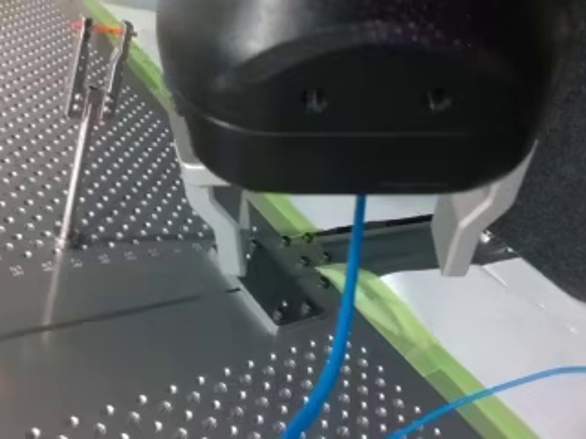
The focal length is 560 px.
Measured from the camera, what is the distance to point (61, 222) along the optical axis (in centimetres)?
43.1

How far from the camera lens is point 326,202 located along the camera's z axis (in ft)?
2.056

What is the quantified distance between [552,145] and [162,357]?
0.529m

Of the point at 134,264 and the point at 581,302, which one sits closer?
the point at 134,264

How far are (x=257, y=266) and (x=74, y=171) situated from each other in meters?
0.163

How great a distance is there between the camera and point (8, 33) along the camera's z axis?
68.5 cm

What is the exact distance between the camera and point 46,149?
510 mm

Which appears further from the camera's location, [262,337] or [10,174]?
[10,174]

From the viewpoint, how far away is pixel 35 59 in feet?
2.146

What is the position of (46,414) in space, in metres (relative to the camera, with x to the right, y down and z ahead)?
(-0.131, 0.104, 0.296)

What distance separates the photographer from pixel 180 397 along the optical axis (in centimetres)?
33.5

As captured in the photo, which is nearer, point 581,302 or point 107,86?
point 107,86

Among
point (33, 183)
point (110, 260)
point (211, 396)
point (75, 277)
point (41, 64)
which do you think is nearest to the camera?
point (211, 396)

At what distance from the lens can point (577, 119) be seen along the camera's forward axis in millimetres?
635

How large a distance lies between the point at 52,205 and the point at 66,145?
0.102 metres

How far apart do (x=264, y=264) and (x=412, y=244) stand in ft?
0.750

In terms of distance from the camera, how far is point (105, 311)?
0.371 metres

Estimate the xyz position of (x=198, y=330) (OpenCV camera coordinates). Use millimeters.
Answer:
(-66, 78, 388)

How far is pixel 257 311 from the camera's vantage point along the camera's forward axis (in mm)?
425

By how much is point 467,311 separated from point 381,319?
117mm

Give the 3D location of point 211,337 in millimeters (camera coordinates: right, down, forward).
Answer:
(-57, 83, 387)

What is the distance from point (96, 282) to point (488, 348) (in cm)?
34.3

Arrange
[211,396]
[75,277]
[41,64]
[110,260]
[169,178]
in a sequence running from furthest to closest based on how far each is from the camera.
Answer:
[41,64] → [169,178] → [110,260] → [75,277] → [211,396]
